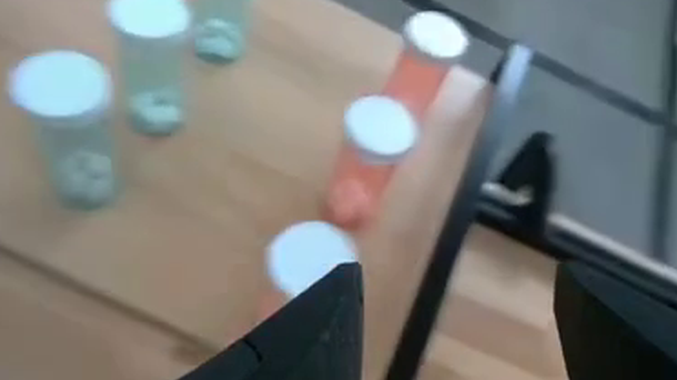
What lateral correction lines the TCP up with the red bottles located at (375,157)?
left 25 mm
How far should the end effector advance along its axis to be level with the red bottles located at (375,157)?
102 mm
